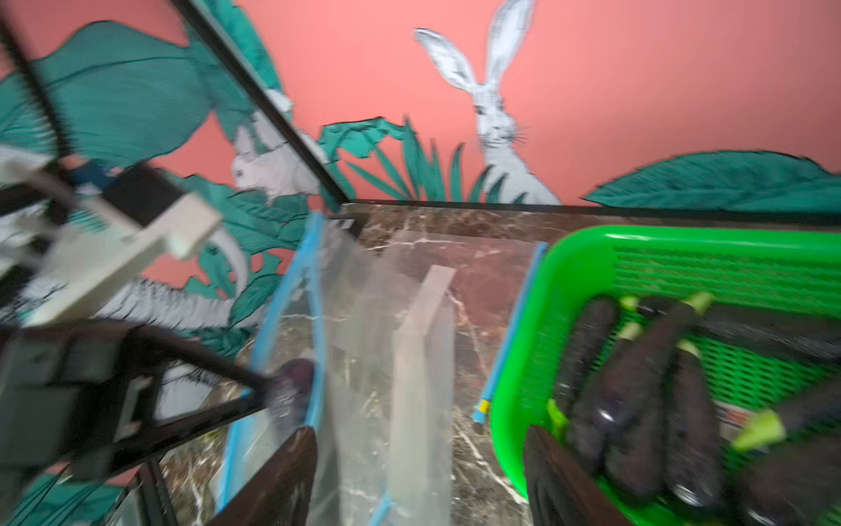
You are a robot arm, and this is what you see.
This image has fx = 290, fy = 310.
Does the green basket at column 754, row 267 come after or before the image centre in a left-to-right scan?
After
Counting pixel columns from the left edge, does the green basket at column 754, row 267 come before the middle column?
No
